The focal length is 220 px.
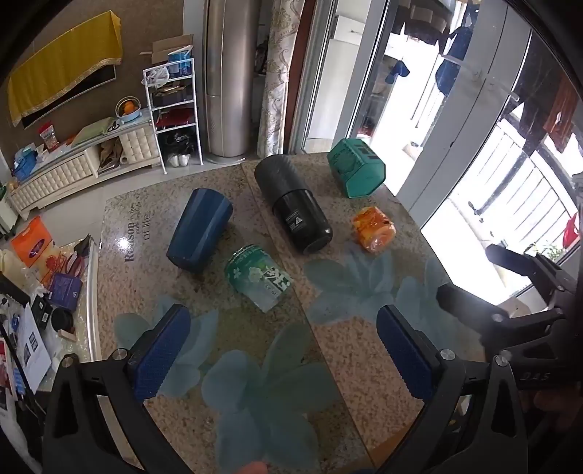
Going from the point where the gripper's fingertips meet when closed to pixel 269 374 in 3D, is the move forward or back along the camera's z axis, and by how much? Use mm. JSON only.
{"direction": "forward", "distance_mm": 131}

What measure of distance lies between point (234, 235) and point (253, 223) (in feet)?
0.136

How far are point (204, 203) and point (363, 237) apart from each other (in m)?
0.262

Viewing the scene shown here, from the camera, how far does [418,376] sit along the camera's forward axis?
0.212 ft

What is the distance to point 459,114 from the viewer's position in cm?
46.1

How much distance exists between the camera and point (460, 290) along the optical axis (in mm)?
104

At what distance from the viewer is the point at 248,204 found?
16.47 inches

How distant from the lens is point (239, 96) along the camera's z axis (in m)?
1.278

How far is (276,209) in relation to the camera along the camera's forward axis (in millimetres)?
359

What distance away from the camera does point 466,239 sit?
1619 mm

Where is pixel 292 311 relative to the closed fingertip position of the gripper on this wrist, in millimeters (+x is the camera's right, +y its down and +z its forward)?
(8, 66, 185)

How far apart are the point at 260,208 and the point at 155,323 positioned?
272mm

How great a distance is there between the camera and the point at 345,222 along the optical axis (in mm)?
426

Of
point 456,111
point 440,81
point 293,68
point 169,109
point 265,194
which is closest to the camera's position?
point 265,194

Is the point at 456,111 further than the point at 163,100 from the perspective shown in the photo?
No

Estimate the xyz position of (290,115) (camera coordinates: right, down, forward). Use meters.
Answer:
(0.028, -0.950, 1.489)

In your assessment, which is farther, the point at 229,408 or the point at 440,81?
the point at 440,81

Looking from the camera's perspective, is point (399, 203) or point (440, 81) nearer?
point (399, 203)

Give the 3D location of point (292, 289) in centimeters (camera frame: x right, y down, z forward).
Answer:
(0.8, 7.1, 33.6)

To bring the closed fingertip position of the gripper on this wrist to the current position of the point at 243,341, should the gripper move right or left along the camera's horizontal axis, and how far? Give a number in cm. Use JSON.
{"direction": "left", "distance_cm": 5.9}

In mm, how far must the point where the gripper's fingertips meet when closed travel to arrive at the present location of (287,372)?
194

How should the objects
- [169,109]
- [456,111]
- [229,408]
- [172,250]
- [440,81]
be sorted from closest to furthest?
[229,408] → [172,250] → [456,111] → [440,81] → [169,109]

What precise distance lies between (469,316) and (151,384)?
0.541 feet

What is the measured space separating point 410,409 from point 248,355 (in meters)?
0.272

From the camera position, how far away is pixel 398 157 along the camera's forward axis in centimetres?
217.5

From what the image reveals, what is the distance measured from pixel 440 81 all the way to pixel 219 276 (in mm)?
1464

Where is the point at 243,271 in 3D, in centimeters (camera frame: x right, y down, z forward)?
(-5.4, 3.6, 27.5)
